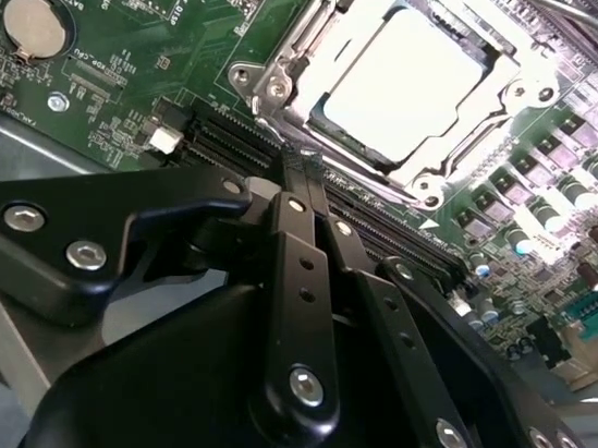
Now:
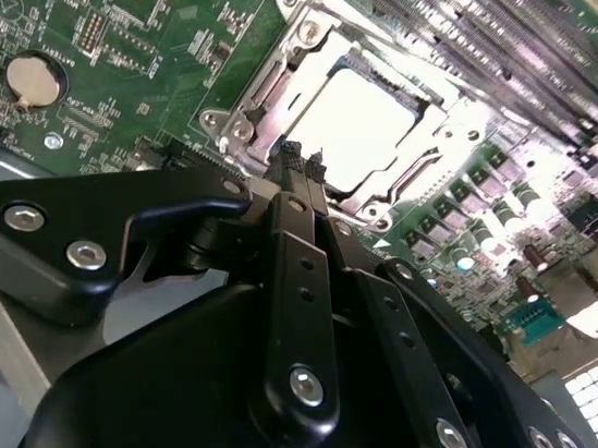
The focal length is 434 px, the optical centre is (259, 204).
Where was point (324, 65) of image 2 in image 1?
[379, 6]
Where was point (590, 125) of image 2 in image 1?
out of view
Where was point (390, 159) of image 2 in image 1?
[448, 123]
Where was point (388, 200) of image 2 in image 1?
[442, 172]
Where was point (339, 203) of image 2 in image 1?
[386, 175]
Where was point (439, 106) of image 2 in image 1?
[511, 57]
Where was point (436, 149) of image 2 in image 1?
[502, 111]
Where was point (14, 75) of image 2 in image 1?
[12, 20]
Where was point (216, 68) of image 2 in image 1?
[250, 11]
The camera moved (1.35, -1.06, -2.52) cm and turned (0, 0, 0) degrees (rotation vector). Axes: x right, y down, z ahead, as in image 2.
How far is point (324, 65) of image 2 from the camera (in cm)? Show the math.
In image 1: (379, 6)
Lens distortion: small
Corrected for the turn = (379, 6) rotated by (0, 0, 0) degrees = (379, 6)
Parallax in y = 6 - 65 = -59 px
Pixels from centre = 6 - 204 = -198 px
Depth = (focal length * move down - pixels from centre * move ahead) / parallax = (434 * (-1.06) - (-198) * (-2.52)) / (-59) = (-460.04 - 498.96) / (-59) = -959 / (-59) = 16.3 cm
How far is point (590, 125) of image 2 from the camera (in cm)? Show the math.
In image 1: out of view, so can't triangulate
Estimated depth ≈ 16.8 cm
